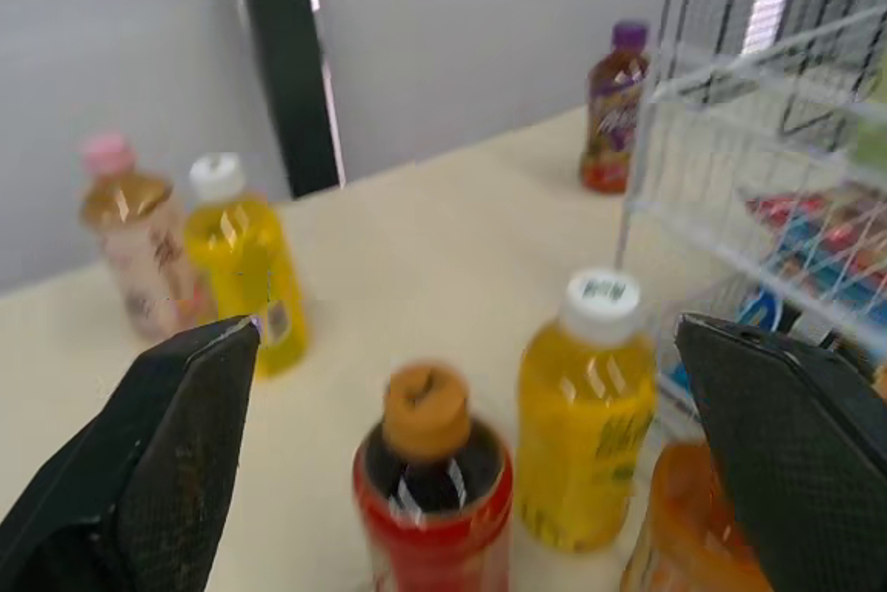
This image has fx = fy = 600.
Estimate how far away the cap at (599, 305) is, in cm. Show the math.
Physical span ~ 3.1 cm
Edges: (599, 269), (599, 345)
Span in pixels = 345 - 269 = 76 px
Depth = focal length * physical span / span in pixels = 600 * 3.1 / 76 = 24.5 cm
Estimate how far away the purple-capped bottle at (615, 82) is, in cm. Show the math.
Physical span ~ 15.5 cm
Edges: (597, 191), (627, 20)
Span in pixels = sqrt((627 - 597)**2 + (191 - 20)**2) = 174 px
Depth = focal length * physical span / span in pixels = 600 * 15.5 / 174 = 53.4 cm
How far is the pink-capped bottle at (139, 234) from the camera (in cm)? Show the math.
Physical span ~ 5.5 cm
Edges: (103, 250), (182, 216)
Span in pixels = sqrt((182 - 103)**2 + (250 - 216)**2) = 86 px
Depth = focal length * physical span / span in pixels = 600 * 5.5 / 86 = 38.4 cm
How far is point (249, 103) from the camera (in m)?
0.72
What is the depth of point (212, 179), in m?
0.34
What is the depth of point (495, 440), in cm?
22.7
